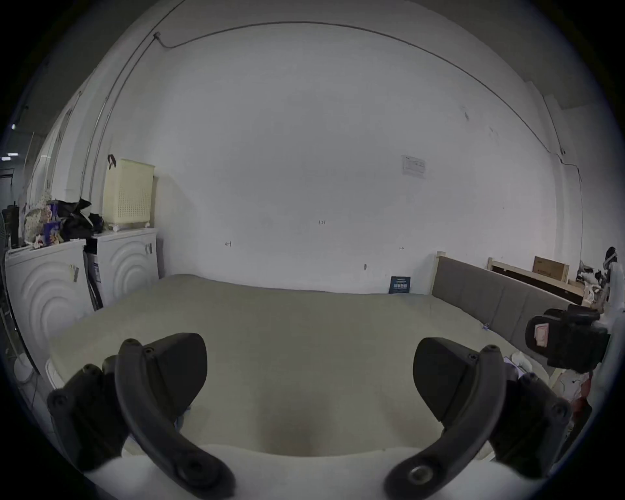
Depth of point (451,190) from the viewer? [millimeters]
1202 millimeters from the camera.

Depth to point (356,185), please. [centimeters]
Approximately 119.1 centimeters.

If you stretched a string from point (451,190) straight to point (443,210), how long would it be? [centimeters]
About 19.7 centimeters apart.

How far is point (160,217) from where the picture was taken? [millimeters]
It's 1164 millimeters away.

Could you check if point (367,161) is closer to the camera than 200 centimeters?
yes

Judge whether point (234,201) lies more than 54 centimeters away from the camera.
yes

